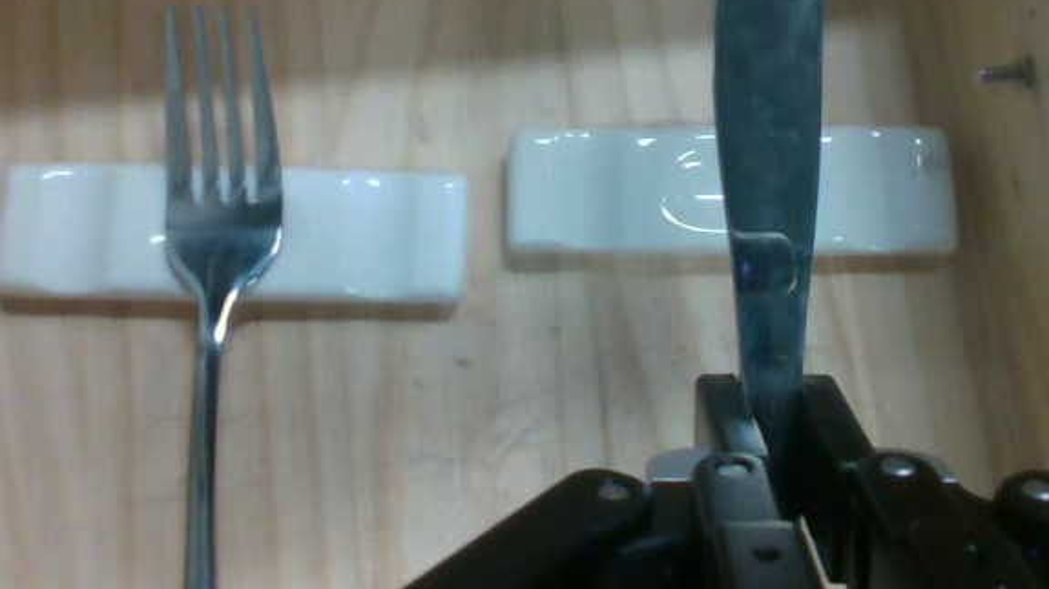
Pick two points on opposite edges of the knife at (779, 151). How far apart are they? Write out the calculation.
True span ≈ 1.5 cm
Opposite edges: (719, 150), (819, 152)
Apparent span = √((819 - 719)² + (152 - 150)²) = 100 px
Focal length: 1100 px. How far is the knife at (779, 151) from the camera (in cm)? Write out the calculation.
Distance from the camera = focal length · true span / apparent span = 1100 · 1.5 / 100 = 16.5 cm
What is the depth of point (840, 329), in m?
0.291
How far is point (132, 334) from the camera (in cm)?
28.5
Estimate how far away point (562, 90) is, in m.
0.305
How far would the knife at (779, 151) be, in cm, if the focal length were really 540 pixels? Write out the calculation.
Distance from the camera = focal length · true span / apparent span = 540 · 1.5 / 100 = 8.1 cm
